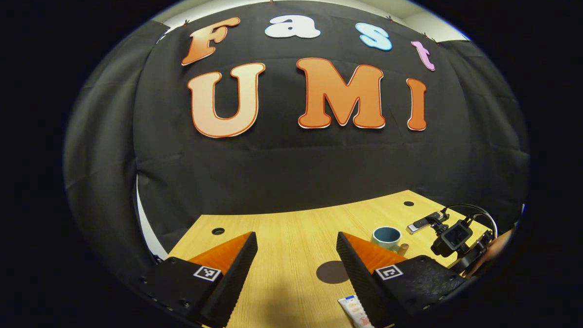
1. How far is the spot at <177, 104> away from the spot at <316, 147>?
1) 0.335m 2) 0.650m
2
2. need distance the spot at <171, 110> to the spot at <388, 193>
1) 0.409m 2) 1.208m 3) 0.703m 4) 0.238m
2
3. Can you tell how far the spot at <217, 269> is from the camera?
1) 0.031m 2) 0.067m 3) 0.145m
2
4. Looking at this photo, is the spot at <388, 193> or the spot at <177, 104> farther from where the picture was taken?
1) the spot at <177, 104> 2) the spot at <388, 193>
2
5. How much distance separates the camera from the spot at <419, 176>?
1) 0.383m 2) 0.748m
2
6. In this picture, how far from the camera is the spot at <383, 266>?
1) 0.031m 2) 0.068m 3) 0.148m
2
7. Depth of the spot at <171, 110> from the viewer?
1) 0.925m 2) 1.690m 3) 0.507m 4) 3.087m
3
